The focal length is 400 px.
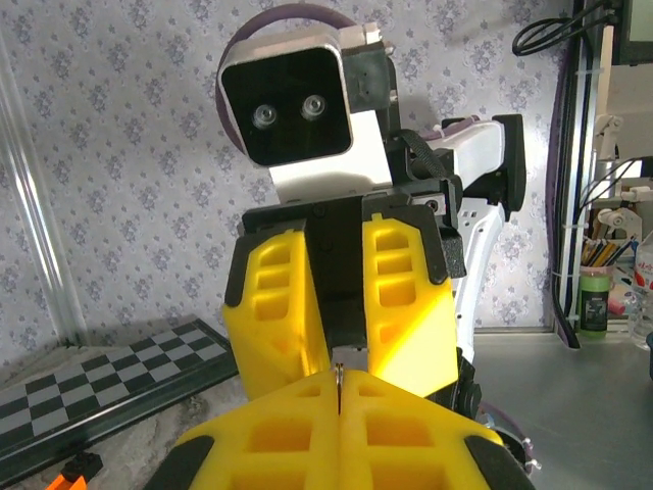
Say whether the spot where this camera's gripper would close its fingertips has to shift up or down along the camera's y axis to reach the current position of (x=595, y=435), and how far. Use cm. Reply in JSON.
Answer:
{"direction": "down", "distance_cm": 20.3}

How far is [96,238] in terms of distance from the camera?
838mm

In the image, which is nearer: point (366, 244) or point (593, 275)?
point (366, 244)

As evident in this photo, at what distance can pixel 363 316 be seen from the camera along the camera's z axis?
17.4 centimetres

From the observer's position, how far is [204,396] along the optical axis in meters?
0.638

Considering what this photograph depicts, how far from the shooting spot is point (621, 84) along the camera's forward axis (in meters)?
0.601

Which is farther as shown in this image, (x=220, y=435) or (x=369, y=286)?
(x=369, y=286)

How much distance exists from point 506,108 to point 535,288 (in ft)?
1.071

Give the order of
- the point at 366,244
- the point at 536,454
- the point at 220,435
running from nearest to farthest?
the point at 220,435, the point at 366,244, the point at 536,454

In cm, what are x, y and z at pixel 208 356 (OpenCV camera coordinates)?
(-20.8, 18.8, 67.7)

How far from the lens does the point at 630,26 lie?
0.452 m

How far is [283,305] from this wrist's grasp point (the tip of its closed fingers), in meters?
0.038

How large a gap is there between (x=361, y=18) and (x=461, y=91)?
0.202 meters

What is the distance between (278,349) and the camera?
4.25 inches

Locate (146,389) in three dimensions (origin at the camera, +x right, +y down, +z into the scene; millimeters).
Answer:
(-280, 217, 601)

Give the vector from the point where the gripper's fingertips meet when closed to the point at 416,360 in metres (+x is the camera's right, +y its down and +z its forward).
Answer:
(0.021, -0.004, 0.013)

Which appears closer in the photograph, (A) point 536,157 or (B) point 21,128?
(A) point 536,157

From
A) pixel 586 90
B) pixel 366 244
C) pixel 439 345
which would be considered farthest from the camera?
pixel 586 90

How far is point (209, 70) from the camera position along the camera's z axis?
0.710 meters

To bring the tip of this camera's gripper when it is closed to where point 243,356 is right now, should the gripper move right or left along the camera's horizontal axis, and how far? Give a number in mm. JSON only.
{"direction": "left", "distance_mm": 27}

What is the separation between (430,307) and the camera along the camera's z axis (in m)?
0.110

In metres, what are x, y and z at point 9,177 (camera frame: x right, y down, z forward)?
(-0.630, -0.134, 0.774)

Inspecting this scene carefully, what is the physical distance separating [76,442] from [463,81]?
0.788m

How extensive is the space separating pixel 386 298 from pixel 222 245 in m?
0.723

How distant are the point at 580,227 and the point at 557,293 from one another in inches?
4.87

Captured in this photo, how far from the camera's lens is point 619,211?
3.369ft

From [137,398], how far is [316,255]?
0.548m
